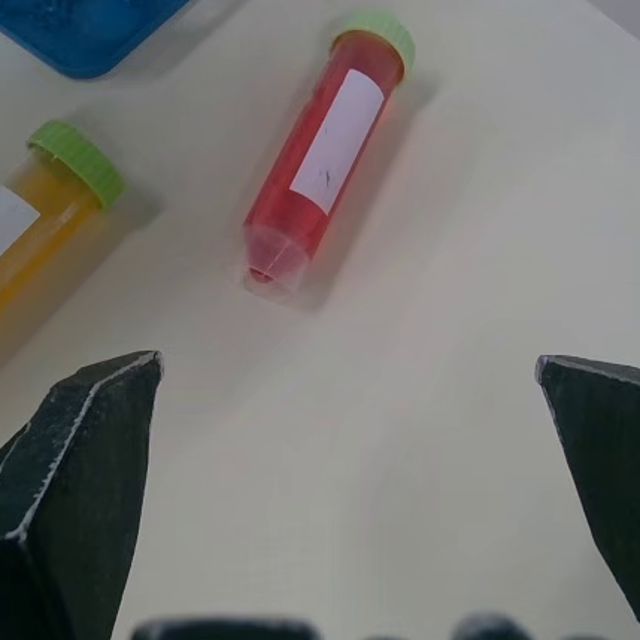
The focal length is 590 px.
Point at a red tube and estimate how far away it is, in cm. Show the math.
Pixel: (303, 188)
Opposite edges: (291, 133), (354, 165)
Apparent size = √((354 − 291)² + (165 − 133)²) = 71 px
Real size ≈ 2.7 cm
Depth = focal length × real size / apparent size = 590 × 2.7 / 71 = 22.4 cm
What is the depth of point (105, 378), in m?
0.080
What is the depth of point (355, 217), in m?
0.239
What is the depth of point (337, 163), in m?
0.227
